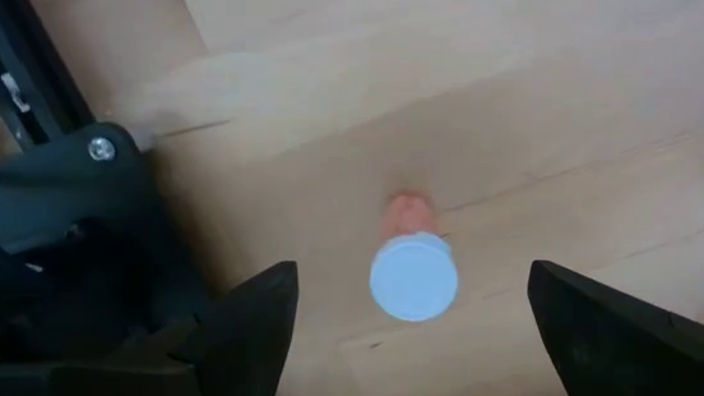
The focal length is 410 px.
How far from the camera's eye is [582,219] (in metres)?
0.17

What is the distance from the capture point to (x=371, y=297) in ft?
0.64

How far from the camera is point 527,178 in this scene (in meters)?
0.17

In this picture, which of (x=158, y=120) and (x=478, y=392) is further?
(x=478, y=392)

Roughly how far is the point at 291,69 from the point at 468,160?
0.08 meters

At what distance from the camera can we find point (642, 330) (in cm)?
6.5

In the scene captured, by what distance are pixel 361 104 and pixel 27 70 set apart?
0.419 feet

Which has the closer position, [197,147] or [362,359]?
[197,147]

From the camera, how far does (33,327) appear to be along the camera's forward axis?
128 millimetres

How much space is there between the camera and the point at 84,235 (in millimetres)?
165

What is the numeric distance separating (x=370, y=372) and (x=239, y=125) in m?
0.14

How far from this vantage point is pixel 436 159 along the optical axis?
173 mm

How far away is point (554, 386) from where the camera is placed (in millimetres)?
199

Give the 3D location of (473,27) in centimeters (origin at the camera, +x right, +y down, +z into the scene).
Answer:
(4.7, -6.5, 15.7)

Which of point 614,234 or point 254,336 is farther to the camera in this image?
point 614,234

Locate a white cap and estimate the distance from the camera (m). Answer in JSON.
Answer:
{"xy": [415, 276], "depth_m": 0.122}

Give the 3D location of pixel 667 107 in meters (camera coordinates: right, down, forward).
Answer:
(0.125, -0.036, 0.157)

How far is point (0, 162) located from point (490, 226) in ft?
0.66
